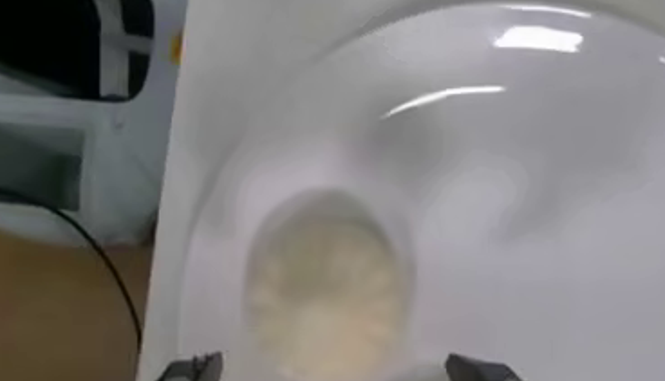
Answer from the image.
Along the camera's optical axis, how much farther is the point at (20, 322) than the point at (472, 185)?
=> approximately 0.795 m
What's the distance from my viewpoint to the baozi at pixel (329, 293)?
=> approximately 0.308 m
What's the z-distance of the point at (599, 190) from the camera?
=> approximately 0.305 m
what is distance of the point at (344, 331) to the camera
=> approximately 0.306 m
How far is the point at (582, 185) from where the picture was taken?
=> approximately 0.306 m
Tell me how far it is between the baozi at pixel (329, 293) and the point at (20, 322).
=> approximately 1.021 m
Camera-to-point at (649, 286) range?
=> approximately 0.297 m
